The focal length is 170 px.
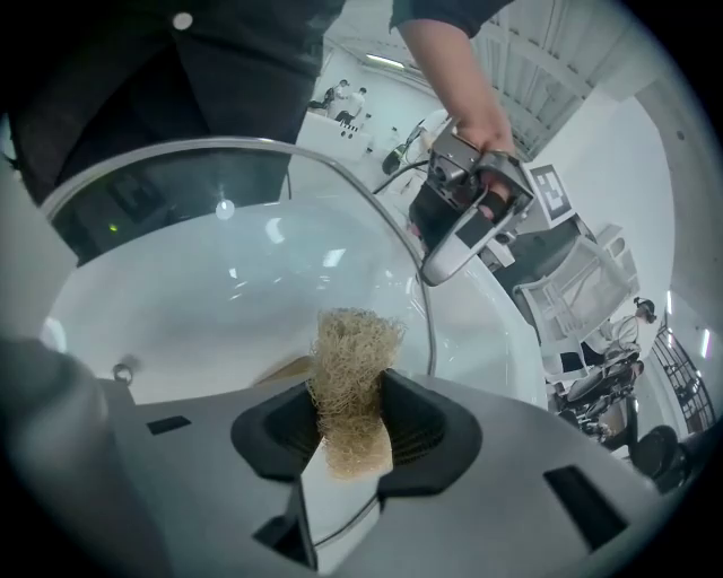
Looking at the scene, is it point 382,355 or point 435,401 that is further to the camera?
point 382,355

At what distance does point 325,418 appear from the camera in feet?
0.28

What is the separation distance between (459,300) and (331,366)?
0.839 feet

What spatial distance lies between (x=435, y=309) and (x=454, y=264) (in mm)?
163

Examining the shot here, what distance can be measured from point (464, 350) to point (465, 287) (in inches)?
4.17

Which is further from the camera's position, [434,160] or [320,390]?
[434,160]

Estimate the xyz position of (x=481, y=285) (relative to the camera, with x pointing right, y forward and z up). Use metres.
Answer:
(0.203, 0.248, 0.004)

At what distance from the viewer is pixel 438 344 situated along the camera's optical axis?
0.27 meters

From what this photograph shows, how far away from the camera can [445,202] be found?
0.17 metres

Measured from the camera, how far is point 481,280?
257 millimetres

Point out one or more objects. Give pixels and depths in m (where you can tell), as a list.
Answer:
- lid [249, 259]
- sponge [351, 373]: 0.084 m

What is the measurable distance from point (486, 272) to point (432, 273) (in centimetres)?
24.1

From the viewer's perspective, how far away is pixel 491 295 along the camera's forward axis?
252 millimetres

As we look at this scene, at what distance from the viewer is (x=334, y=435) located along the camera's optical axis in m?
0.09

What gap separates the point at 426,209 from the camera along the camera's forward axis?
0.597 ft

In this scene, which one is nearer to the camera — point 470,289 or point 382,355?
point 382,355

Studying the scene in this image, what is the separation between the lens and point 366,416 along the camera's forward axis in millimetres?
89

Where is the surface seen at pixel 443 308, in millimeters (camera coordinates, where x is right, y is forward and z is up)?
(145, 275, -36)
